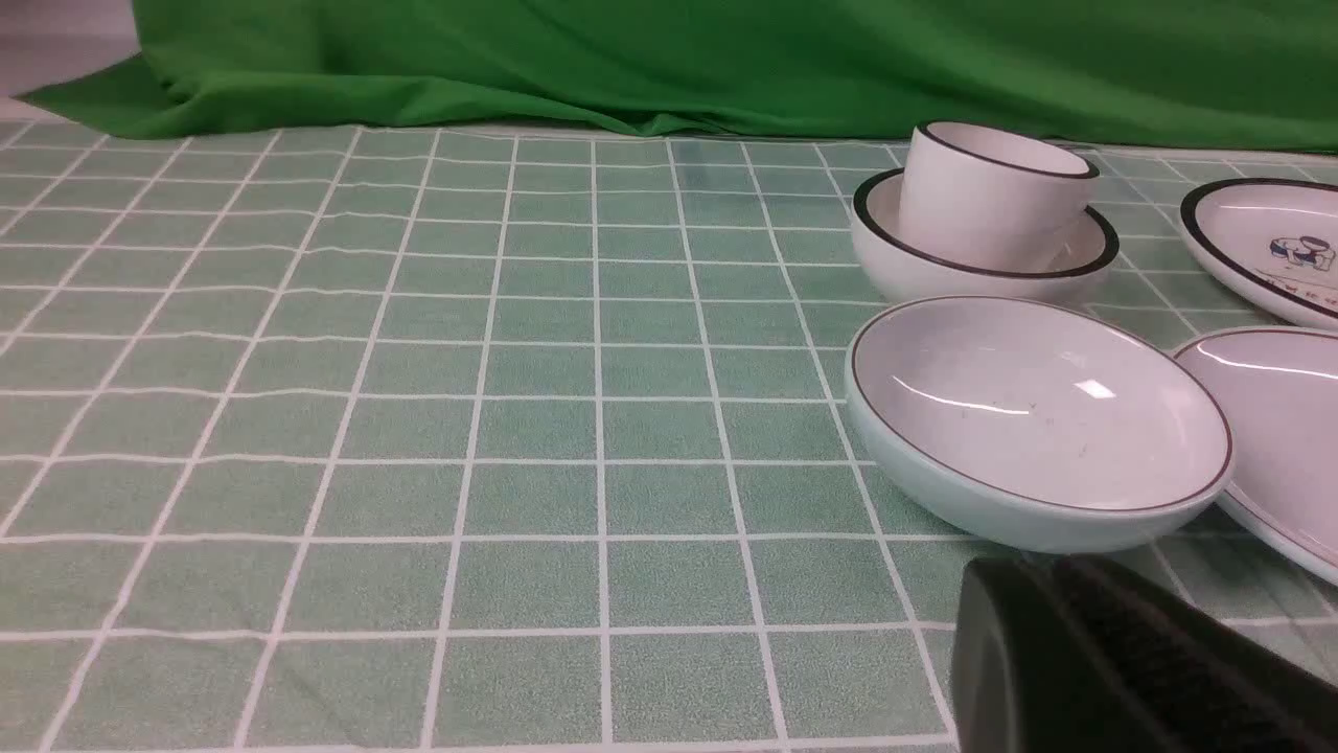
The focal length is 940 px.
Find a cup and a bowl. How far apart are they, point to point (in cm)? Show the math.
Cup: at (996, 186), depth ~ 37.7 cm
Bowl: at (1042, 430), depth ~ 37.1 cm
Difference across the image ~ 9.8 cm
Depth difference = 37.7 - 37.1 = 0.6 cm
Straight-line distance = sqrt(difference across the image**2 + depth difference**2) = sqrt(9.8**2 + 0.6**2) = 9.8 cm
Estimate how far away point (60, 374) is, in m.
0.365
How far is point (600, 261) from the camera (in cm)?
47.0
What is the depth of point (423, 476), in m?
0.333
